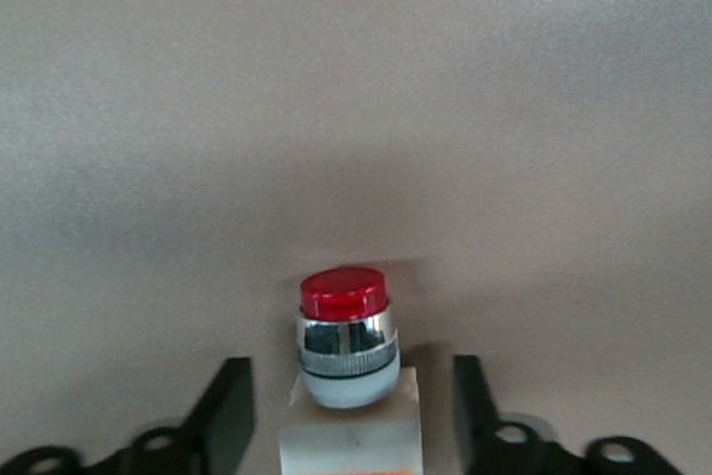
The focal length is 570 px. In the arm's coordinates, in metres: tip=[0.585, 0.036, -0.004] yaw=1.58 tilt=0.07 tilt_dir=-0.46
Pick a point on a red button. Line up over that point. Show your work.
Red button: pixel (350, 399)
Going straight down, the gripper lands at: (353, 384)
Offset right in the image ≈ 0.001 m
Offset up in the image ≈ 0.004 m
Image right, in the arm's axes = (cos(yaw), sin(yaw)) = (cos(1.58), sin(1.58)) = (-0.009, 1.000)
Image up, in the arm's axes = (-sin(yaw), cos(yaw)) = (-1.000, -0.009)
Move = offset right × image right + offset up × image up = 0.001 × (-0.009, 1.000) + 0.004 × (-1.000, -0.009) = (-0.004, 0.001) m
Target = tip + move = (0.585, 0.036) + (-0.004, 0.001) = (0.581, 0.037) m
Length of the move = √((-0.004)² + 0.001²) = 0.004 m
Already lined up (within 0.02 m)? 0.004 < 0.02, so yes
